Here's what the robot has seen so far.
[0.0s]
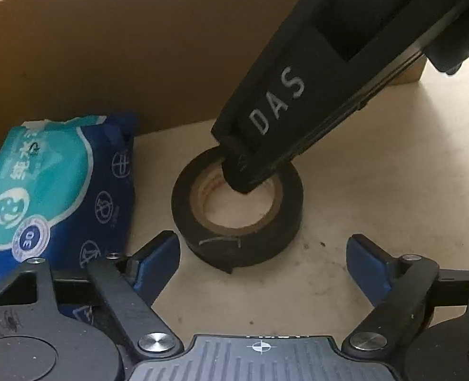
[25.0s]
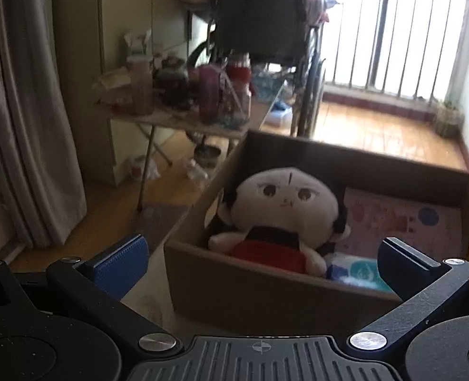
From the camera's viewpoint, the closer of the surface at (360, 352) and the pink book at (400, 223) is the surface at (360, 352).
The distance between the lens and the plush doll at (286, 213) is 432 mm.
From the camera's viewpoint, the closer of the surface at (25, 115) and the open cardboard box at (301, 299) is the open cardboard box at (301, 299).
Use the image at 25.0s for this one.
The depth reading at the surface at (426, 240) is 442 mm.
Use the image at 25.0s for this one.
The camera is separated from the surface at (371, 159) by 486 mm.
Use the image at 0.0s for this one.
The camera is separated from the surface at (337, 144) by 211 mm.
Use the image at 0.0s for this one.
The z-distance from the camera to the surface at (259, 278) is 175 mm.
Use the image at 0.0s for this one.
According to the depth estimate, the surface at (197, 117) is 214 mm from the camera.
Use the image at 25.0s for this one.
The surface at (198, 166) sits 1445 mm from the camera.
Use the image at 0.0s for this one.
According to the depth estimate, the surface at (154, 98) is 192 mm from the camera.
